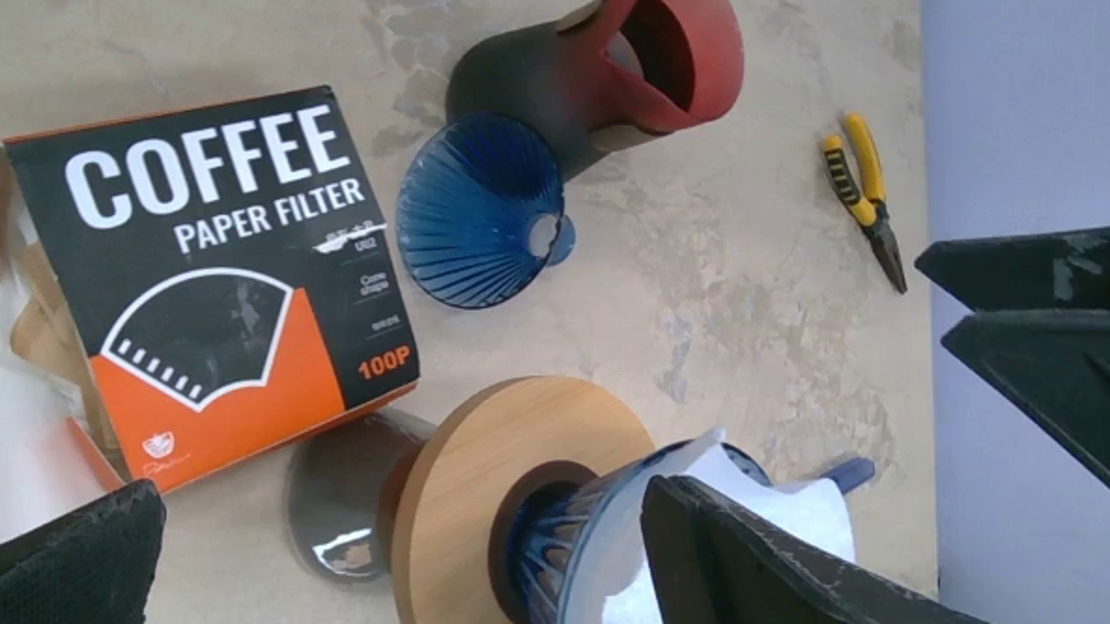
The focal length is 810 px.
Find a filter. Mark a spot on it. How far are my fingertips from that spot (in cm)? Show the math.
Where the fingertips would meet: at (415, 488), depth ≈ 14.8 cm
Filter: at (483, 223), depth ≈ 41.9 cm
Ahead = object depth - fingertip depth = 41.9 - 14.8 = 27.1 cm
Right of the fingertips ≈ 2.0 cm
Down from the fingertips ≈ -9.4 cm
Distance = √(ahead² + right² + down²) = √(27.1² + 2.0² + (-9.4)²) = 28.8 cm
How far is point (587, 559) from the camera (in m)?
0.197
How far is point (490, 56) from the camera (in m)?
0.409
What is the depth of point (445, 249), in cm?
41.2
